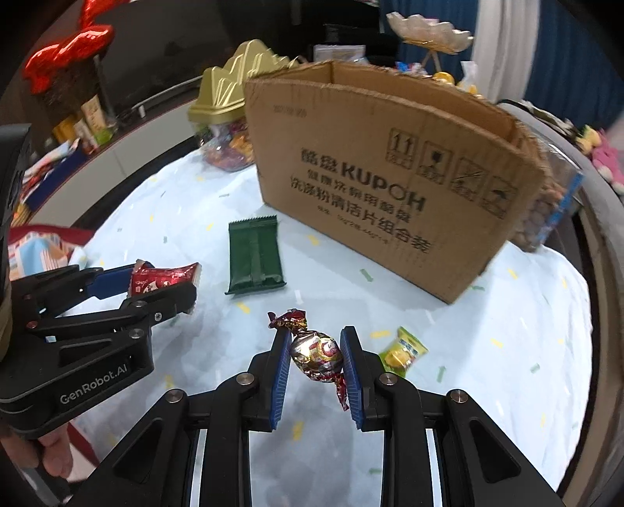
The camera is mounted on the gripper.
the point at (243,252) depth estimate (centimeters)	22.3
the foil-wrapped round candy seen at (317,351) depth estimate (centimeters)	10.5
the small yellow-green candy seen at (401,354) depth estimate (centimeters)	15.9
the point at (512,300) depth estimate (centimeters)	19.4
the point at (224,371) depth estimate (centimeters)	16.7
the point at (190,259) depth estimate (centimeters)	23.1
